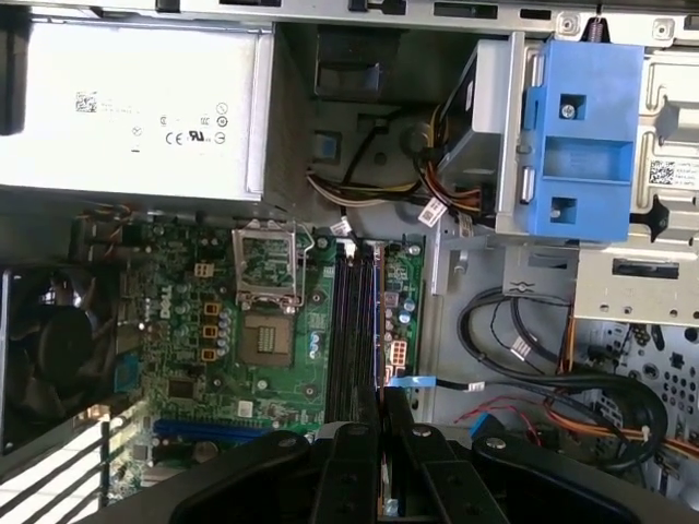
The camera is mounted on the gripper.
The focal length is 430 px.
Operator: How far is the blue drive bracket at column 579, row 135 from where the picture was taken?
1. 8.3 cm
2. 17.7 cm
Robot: 2
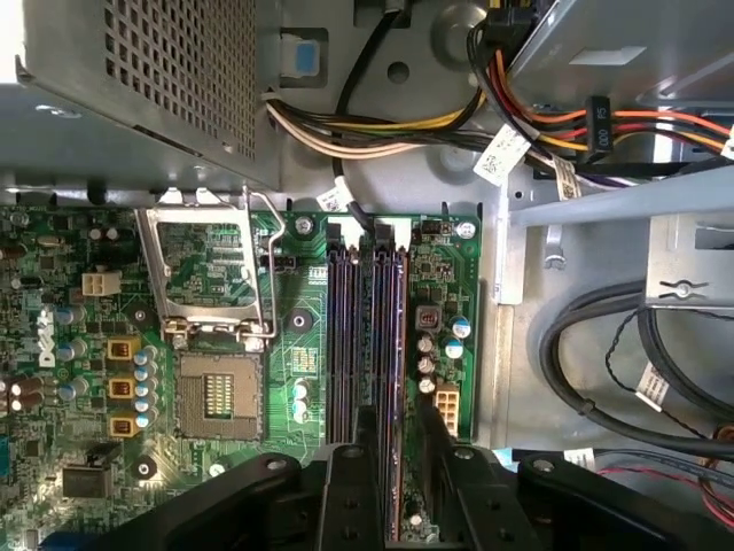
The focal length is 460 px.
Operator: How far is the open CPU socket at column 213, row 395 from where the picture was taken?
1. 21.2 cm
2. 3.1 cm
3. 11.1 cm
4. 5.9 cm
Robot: 1
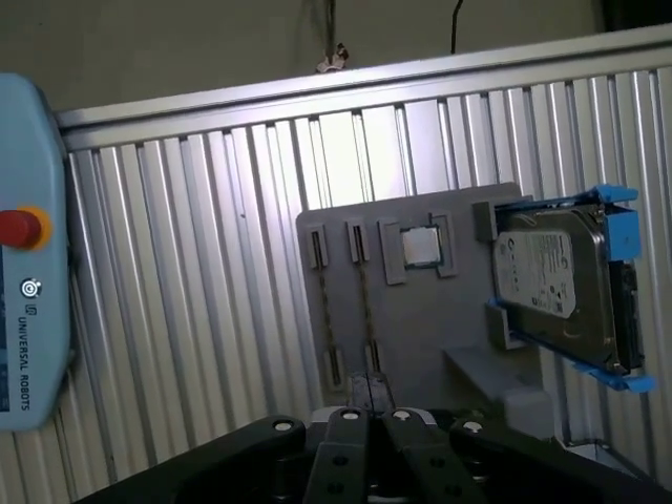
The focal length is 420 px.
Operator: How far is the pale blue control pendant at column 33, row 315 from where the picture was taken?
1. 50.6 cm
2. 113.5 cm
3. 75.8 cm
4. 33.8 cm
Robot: 4
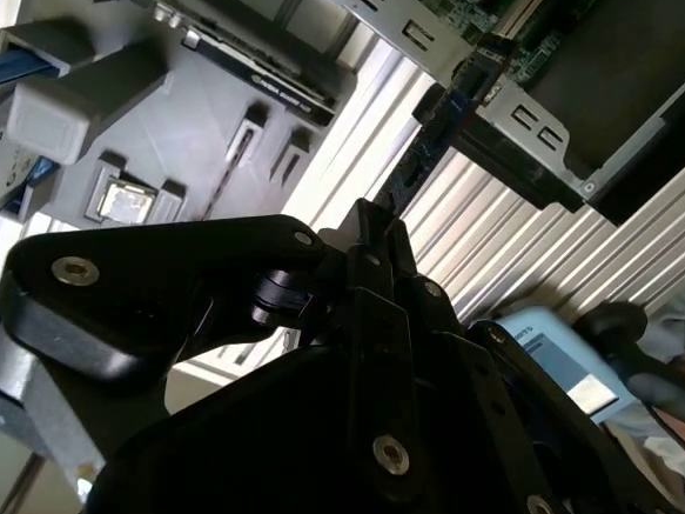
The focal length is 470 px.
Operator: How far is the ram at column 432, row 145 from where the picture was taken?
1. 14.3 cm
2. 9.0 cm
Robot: 1
